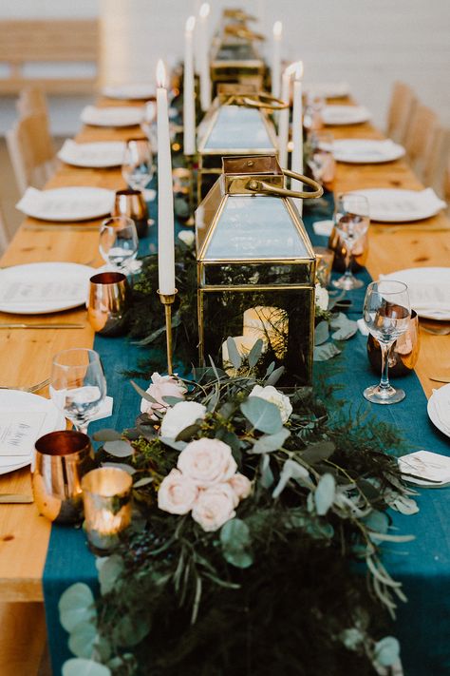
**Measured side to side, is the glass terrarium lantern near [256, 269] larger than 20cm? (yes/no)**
no

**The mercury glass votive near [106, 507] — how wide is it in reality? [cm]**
Somewhere near 5cm.

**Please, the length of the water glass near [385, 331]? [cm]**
17cm end to end.

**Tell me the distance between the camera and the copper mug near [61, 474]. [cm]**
145cm from the camera.

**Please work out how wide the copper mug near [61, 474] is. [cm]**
It's about 6cm across.

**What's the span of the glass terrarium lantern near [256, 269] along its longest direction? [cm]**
It measures roughly 31cm.

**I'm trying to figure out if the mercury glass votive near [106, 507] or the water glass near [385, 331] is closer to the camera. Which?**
the mercury glass votive

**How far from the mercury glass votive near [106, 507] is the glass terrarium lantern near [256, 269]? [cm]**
About 42cm.

